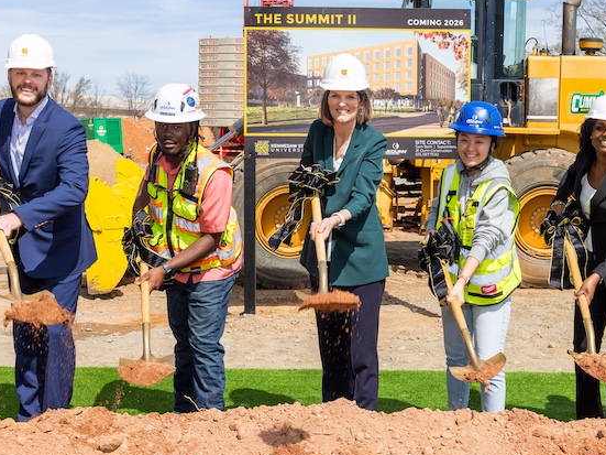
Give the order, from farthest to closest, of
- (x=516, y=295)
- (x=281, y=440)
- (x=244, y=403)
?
(x=516, y=295) → (x=244, y=403) → (x=281, y=440)

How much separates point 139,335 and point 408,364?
2282 millimetres

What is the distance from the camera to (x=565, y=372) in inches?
245

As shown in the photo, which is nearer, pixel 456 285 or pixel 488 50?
pixel 456 285

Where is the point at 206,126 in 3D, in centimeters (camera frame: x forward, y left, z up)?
(2037, 207, 219)

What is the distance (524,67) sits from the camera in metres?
9.87

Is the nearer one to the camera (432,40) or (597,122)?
(597,122)

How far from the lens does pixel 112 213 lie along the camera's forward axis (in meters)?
8.87

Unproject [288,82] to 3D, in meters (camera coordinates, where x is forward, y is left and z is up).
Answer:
(7.87, 0.12, 1.22)

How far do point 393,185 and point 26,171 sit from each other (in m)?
6.52

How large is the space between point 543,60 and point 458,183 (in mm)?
5955

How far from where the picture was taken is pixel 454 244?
13.9ft

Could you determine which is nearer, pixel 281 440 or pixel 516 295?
pixel 281 440

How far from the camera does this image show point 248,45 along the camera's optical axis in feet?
25.4

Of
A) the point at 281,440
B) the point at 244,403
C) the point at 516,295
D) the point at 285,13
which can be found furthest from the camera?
the point at 516,295

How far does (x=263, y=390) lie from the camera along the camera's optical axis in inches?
230

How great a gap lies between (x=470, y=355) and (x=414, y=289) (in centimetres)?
594

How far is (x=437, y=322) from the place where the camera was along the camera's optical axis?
8234mm

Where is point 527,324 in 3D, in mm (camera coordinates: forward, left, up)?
(8015, -1967, -851)

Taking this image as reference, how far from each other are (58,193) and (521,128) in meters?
6.57

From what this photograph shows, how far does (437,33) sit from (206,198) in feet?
14.4

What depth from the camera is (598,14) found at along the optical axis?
1334 inches

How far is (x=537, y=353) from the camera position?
6.95m
